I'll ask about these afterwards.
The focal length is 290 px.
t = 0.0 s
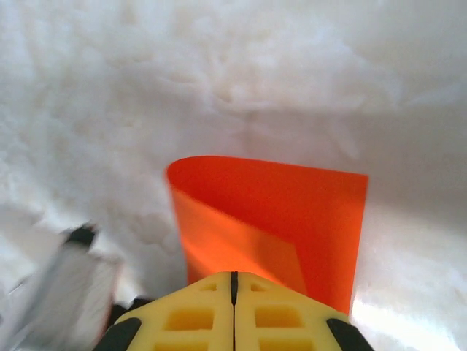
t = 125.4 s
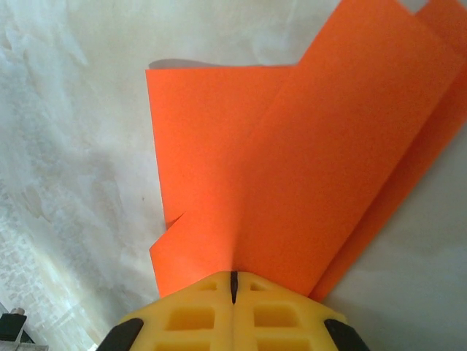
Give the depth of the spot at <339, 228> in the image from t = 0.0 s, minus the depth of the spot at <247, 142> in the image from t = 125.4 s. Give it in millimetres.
48
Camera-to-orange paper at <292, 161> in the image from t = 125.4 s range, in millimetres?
72
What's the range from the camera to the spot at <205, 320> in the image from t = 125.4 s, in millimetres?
72
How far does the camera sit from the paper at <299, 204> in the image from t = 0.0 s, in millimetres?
135
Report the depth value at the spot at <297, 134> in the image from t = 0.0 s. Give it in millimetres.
133
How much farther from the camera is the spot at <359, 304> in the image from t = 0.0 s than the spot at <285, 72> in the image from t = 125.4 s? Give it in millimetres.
64
